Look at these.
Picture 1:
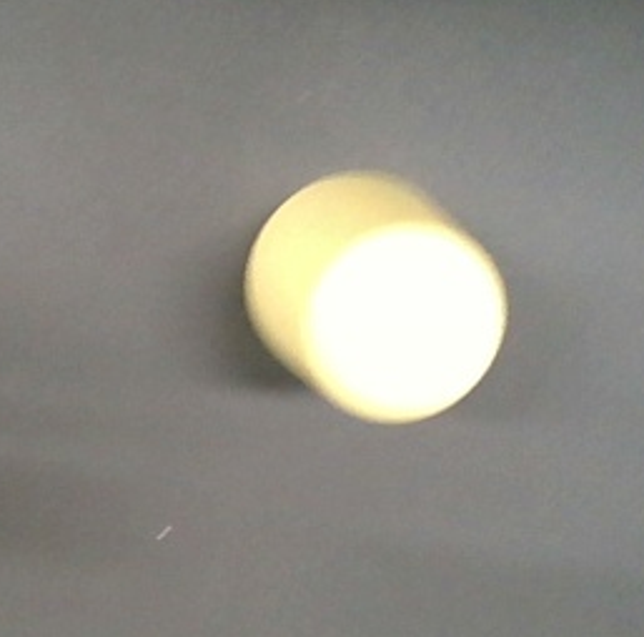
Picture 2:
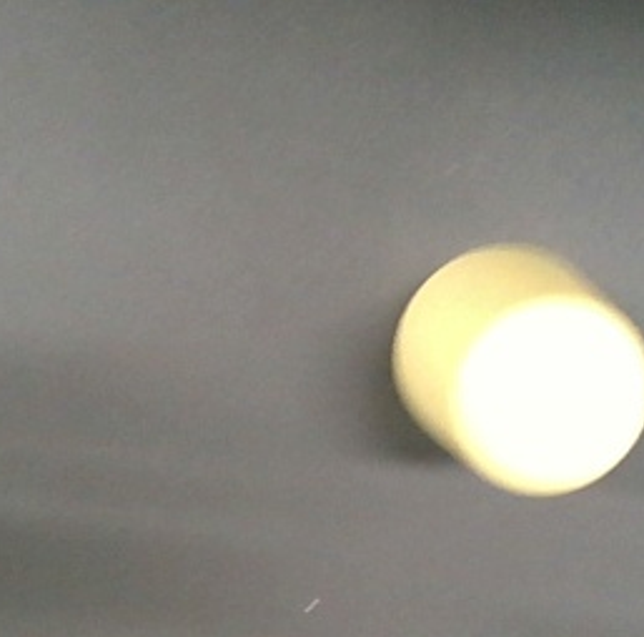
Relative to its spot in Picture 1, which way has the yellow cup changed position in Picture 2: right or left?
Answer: right
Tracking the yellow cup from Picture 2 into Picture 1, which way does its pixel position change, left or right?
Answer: left
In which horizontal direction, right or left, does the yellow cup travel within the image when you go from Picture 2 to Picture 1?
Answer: left
